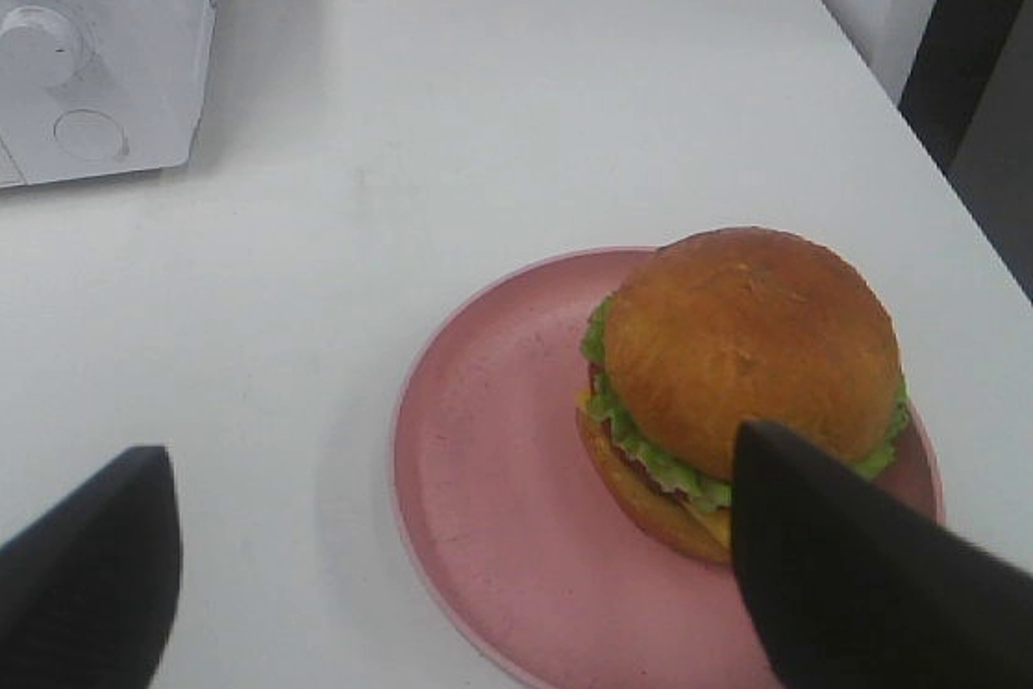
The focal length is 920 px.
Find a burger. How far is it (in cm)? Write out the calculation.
Location: (745, 386)
Endpoints: (594, 464), (878, 300)
Span in pixels = √((878 - 594)² + (464 - 300)²) = 328 px
Real span ≈ 12.2 cm
Distance = focal length · real span / span in pixels = 920 · 12.2 / 328 = 34.2 cm
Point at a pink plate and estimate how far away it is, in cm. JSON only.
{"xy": [498, 512], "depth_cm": 37.8}
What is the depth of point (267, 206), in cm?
52.3
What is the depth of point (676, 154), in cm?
52.5
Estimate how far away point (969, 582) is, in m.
0.079
